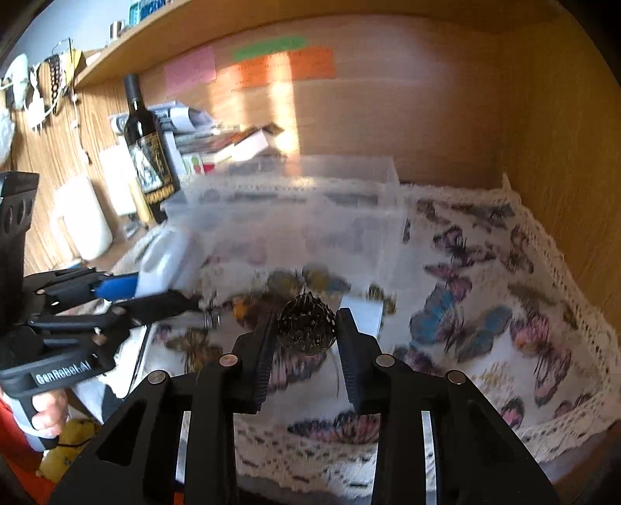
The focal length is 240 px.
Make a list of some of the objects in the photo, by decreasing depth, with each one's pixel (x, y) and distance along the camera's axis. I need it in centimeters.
orange sticky note: [313, 63], 31.7 cm
clear plastic box: [346, 215], 31.3 cm
dark wine bottle: [143, 135], 28.1 cm

